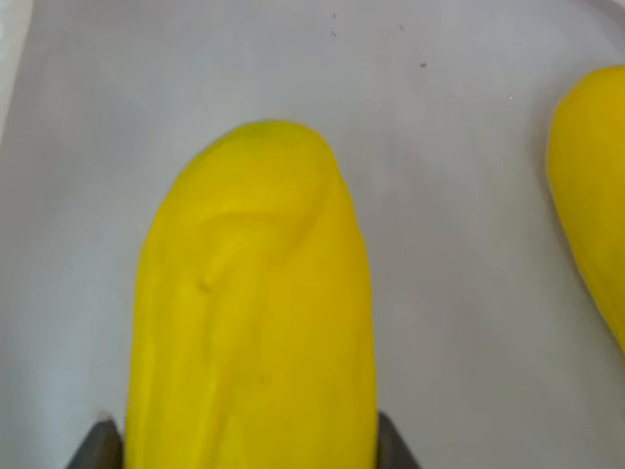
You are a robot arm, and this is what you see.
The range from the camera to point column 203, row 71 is 23.2 cm.
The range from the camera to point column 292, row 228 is 8.7 cm.
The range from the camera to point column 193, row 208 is 8.7 cm.
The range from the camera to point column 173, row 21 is 23.7 cm.
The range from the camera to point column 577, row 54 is 25.1 cm.
